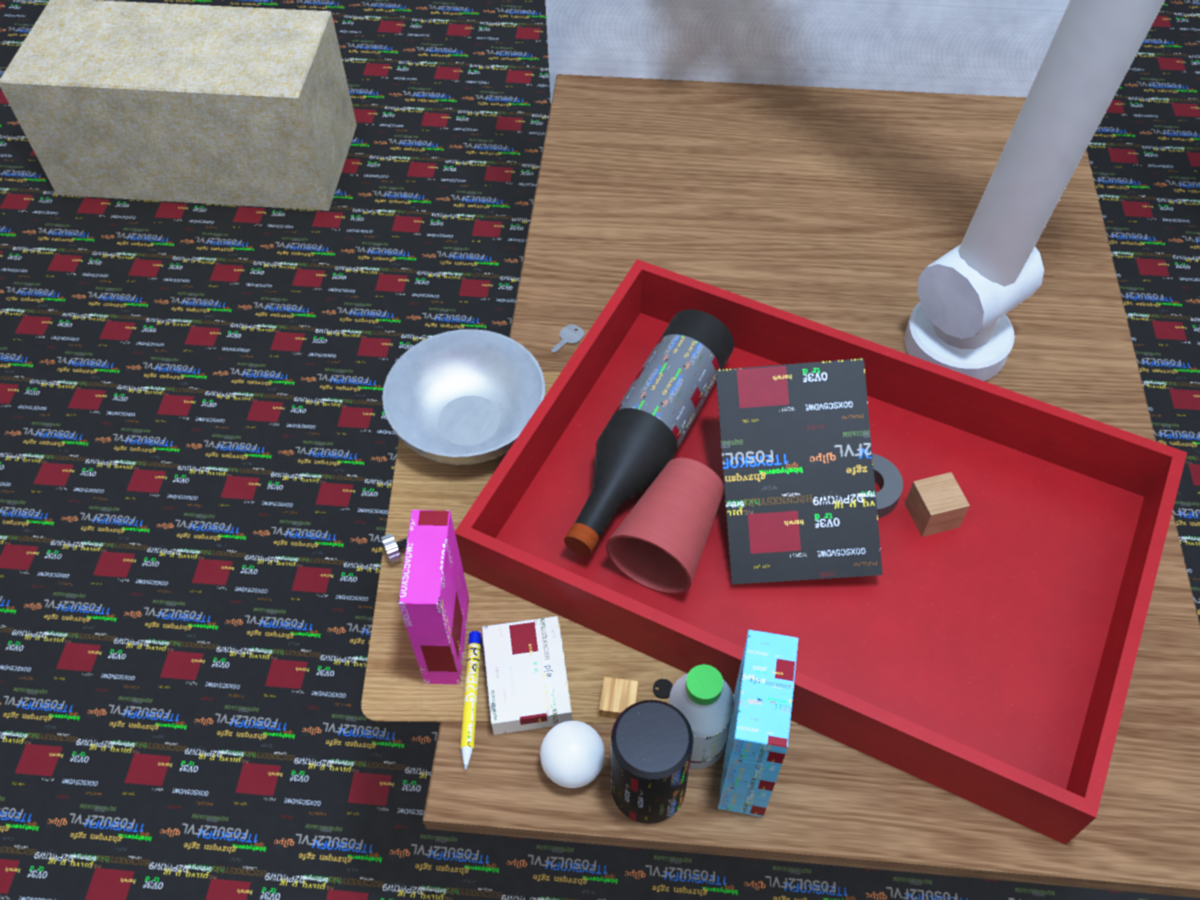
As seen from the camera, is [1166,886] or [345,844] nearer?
[1166,886]

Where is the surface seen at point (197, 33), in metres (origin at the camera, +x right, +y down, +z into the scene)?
(-0.832, -0.861, 2.340)

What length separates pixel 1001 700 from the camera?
1.043 metres

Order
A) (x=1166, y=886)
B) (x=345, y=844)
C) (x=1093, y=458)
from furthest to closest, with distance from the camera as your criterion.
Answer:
(x=345, y=844) → (x=1093, y=458) → (x=1166, y=886)

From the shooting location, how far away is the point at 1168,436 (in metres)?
2.101

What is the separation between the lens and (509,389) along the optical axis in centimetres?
124.7

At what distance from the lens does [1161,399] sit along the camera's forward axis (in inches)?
84.69

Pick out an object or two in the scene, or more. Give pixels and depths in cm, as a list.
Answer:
- key [569, 337]: 130.4 cm
- box [526, 675]: 103.4 cm

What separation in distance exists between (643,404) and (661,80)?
0.638 metres

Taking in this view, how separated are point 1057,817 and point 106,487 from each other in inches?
67.33

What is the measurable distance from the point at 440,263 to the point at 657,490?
141.0cm

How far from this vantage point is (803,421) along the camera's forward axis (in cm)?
111.0

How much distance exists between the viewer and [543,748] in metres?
0.982

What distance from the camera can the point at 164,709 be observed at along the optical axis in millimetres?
1807

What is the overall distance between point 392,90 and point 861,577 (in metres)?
2.016

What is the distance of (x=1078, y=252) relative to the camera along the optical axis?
1.380 meters

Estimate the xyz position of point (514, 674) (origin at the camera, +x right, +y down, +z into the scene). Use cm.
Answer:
(-7.8, 20.5, 103.4)
